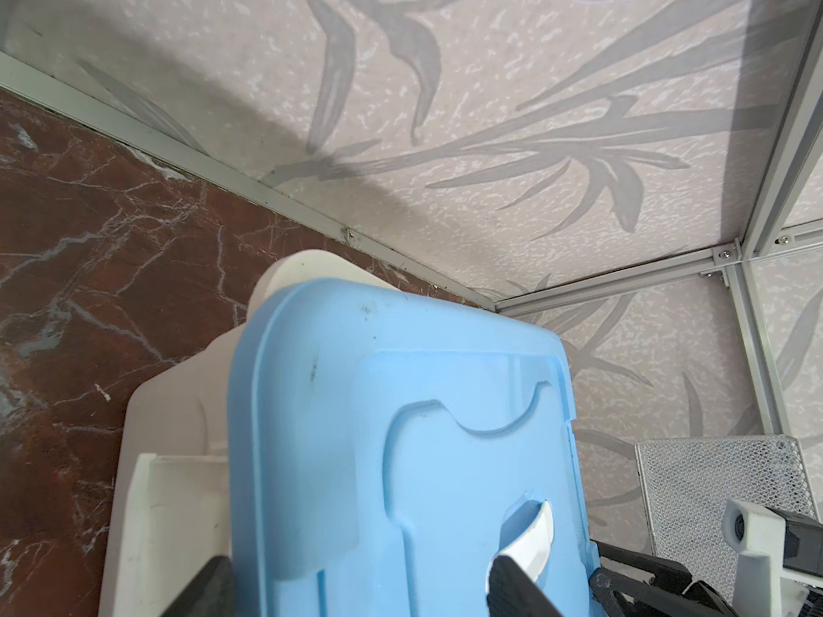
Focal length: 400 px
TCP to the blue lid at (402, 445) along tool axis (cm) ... 5.5
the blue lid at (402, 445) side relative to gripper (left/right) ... right
